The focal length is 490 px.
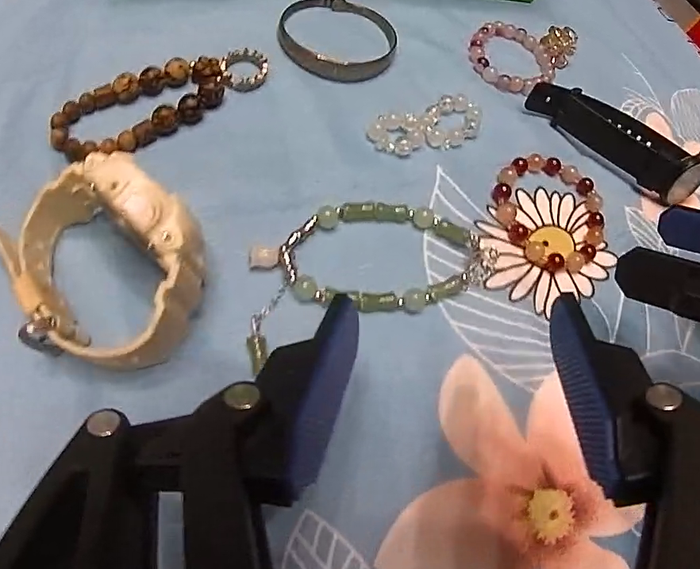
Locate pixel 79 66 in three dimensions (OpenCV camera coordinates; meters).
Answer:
(-0.129, -0.088, 0.182)

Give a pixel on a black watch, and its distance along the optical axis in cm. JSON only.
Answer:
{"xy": [621, 137], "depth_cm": 20.4}

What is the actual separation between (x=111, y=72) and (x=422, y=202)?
14.9cm

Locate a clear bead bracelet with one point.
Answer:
(427,125)

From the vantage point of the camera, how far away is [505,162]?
0.681ft

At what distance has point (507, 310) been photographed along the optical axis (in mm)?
176

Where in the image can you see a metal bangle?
(337, 40)

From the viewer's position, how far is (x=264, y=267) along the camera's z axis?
0.546 feet

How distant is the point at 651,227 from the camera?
20.9 cm

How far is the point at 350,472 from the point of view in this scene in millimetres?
145

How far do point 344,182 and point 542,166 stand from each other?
0.09 m

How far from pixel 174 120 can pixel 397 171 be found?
9.3 cm

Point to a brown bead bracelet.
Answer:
[137, 109]

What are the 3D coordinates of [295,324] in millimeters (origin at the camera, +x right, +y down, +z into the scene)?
(-18, 14, 161)

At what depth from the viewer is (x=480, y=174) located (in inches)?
7.94

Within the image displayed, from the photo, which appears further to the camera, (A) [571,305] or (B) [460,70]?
(B) [460,70]

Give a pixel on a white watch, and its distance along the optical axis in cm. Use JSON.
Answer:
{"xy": [105, 260], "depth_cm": 15.5}

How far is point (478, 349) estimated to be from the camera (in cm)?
16.9

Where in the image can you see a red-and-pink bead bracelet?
[554, 213]

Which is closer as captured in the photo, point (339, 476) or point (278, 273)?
point (339, 476)

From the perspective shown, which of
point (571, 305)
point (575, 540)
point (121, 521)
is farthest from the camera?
point (575, 540)

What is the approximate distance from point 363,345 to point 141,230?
79 mm

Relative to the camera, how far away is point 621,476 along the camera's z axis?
0.07m
